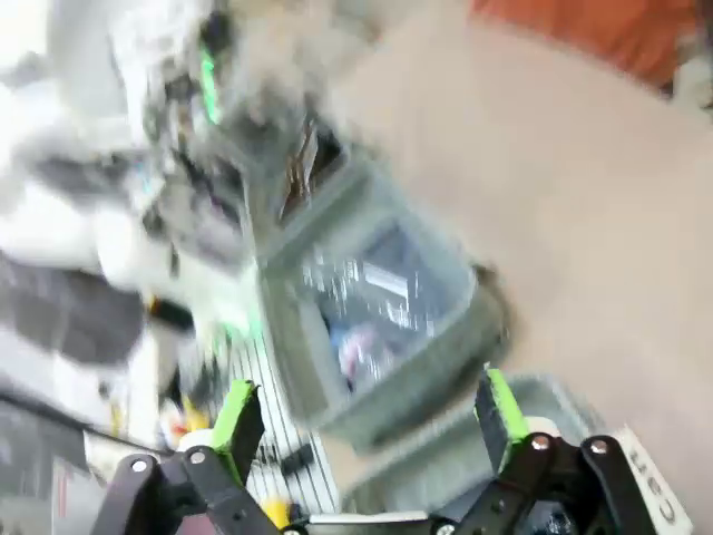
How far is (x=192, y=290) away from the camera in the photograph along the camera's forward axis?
87.3 centimetres

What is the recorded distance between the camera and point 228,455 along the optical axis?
104 millimetres

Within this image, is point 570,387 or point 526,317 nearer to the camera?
point 570,387

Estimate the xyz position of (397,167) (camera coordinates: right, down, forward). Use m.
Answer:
(0.062, -0.172, 0.613)

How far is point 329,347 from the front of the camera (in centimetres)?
52.3

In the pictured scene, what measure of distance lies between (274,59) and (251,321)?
4.871 ft

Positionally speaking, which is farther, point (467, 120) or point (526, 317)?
point (467, 120)

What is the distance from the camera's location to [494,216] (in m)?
0.456

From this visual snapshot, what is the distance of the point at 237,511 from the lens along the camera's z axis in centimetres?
7.8

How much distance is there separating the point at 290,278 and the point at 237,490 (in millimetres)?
504

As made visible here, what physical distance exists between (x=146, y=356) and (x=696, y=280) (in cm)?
133.1

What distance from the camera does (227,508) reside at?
0.254 feet

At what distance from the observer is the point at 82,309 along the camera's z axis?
2811 millimetres

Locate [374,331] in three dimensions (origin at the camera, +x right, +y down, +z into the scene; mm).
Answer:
(22, 65, 490)

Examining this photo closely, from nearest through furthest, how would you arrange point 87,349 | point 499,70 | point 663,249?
point 663,249 < point 499,70 < point 87,349

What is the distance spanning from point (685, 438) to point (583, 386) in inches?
4.34

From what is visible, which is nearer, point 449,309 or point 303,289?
point 449,309

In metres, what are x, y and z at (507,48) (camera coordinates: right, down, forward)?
(0.248, -0.379, 0.561)

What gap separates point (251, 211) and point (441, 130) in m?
0.375

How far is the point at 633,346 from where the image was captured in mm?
295

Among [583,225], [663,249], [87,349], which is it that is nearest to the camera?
[663,249]

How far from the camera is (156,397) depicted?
103.2cm

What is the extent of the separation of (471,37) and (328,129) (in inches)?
12.78
